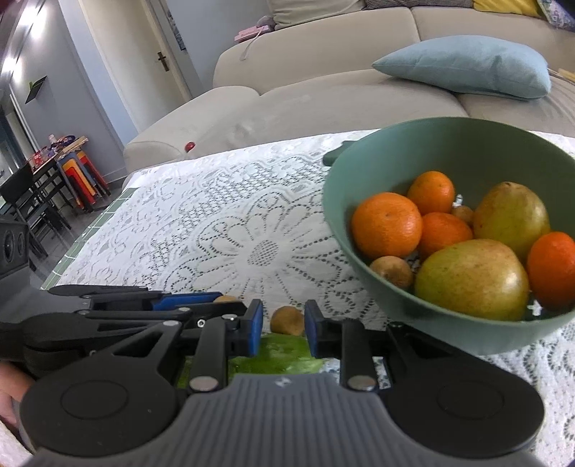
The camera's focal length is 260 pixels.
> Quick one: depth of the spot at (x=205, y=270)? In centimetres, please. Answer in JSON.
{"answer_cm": 27.1}
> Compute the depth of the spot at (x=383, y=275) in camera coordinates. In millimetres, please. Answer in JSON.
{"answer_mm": 146}
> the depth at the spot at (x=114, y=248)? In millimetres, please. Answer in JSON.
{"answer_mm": 393}
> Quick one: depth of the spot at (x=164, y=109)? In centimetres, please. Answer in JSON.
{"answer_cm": 236.9}
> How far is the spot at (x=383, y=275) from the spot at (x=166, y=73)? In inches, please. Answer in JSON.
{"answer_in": 123.0}
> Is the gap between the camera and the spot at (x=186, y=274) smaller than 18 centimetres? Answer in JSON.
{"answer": false}
